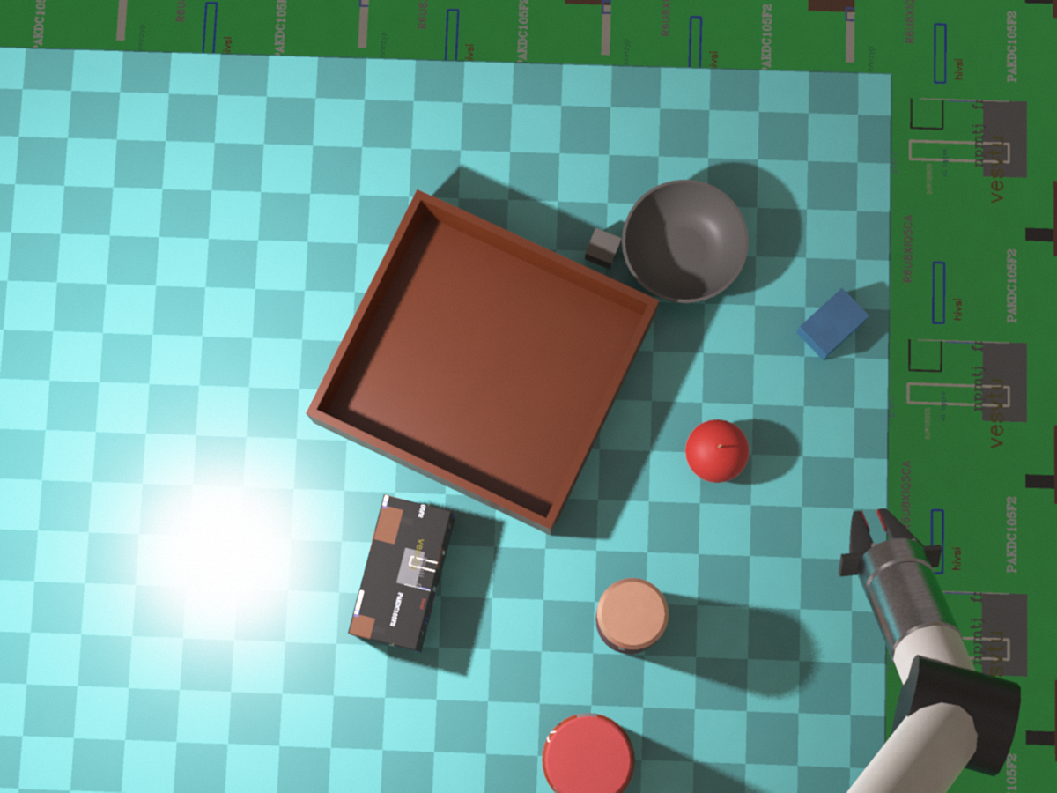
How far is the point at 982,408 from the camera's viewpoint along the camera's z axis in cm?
301.5

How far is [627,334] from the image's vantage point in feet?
6.814

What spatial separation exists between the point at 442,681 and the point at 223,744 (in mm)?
222

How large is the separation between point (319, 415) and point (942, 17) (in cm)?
149.8

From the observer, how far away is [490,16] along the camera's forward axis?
123.02 inches

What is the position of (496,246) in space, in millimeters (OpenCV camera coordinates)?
(-32, -151, 2085)

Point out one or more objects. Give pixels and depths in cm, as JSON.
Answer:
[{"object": "block", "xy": [832, 323], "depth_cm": 204.5}, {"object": "can", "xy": [631, 616], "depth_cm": 191.3}]

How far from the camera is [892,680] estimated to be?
9.693ft

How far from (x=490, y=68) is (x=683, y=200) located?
0.244 metres

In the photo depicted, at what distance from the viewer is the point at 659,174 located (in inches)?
82.90

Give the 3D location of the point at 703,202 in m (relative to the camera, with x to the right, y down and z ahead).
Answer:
(0.175, -0.195, 2.079)

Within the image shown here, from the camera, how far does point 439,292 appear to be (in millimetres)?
2087

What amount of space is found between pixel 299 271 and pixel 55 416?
283 millimetres

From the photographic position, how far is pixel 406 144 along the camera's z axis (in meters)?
2.116

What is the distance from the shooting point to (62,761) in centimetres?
202.2
